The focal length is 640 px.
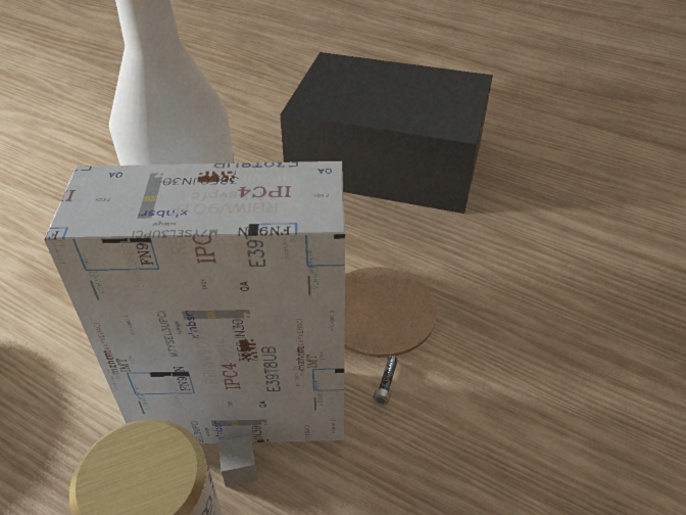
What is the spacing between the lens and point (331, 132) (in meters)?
0.609

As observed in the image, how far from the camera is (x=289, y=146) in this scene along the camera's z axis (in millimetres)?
635

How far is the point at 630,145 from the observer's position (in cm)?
71.6

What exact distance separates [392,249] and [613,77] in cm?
43.3

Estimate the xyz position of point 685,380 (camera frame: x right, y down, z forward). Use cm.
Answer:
(26.2, 9.4, 49.7)

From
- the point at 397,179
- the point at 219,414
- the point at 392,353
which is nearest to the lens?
the point at 219,414

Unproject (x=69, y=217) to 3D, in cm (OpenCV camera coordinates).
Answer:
(-13.9, -2.1, 32.4)

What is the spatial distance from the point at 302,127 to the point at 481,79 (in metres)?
0.193

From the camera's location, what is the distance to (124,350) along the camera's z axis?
378 mm

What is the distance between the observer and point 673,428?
0.467m

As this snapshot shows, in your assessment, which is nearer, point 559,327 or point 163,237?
point 163,237

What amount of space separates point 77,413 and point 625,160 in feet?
1.936

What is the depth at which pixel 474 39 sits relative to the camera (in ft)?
2.939

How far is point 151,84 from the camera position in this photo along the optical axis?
377 mm

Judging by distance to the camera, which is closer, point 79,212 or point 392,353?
point 79,212

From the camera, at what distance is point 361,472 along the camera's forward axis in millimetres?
442

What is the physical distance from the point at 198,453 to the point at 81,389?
211 millimetres
